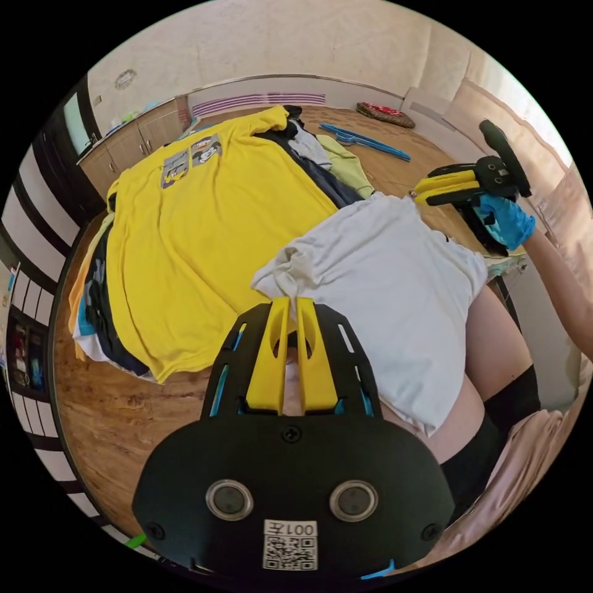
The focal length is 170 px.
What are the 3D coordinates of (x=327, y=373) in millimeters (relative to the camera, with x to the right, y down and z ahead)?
(13, 32, 73)

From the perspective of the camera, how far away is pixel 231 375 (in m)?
0.069

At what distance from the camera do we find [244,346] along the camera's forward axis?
0.271ft

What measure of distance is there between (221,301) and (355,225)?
21.2 cm

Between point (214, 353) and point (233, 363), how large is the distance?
158mm

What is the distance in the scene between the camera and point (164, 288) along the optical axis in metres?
0.201

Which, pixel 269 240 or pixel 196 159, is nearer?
pixel 269 240

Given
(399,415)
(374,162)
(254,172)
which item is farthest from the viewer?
(374,162)

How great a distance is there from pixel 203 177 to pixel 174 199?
2.56 inches

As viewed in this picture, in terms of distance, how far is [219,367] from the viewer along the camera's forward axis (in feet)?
0.236

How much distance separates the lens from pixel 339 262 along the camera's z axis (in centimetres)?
21.5

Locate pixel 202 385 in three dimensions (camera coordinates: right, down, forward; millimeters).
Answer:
(-431, 385, 658)

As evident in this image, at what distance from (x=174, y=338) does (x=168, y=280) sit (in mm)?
81

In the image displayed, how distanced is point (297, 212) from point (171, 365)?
325 millimetres

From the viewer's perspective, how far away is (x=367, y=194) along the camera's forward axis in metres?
0.308

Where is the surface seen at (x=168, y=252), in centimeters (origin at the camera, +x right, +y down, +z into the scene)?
(-18.0, -6.6, 19.5)

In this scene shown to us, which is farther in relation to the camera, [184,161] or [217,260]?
[184,161]

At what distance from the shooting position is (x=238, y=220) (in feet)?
0.728

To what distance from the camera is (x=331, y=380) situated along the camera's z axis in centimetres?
7.0

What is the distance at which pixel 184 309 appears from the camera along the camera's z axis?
19.9 centimetres

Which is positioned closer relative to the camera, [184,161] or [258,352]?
[258,352]

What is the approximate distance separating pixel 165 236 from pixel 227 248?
10.4 centimetres

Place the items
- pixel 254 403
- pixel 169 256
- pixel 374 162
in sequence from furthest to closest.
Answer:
pixel 374 162 → pixel 169 256 → pixel 254 403
